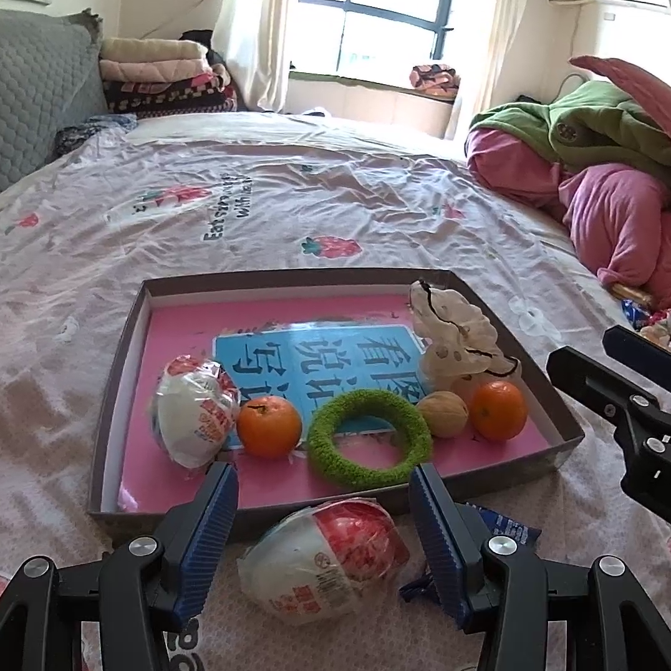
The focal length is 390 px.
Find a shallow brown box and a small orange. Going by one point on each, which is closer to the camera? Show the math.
Shallow brown box: pixel (255, 521), depth ≈ 17.4 cm
Small orange: pixel (269, 423), depth ≈ 21.1 cm
Comparison: 17.4 < 21.1
Closer: shallow brown box
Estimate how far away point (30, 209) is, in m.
0.444
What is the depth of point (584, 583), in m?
0.062
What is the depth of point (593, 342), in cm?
37.8
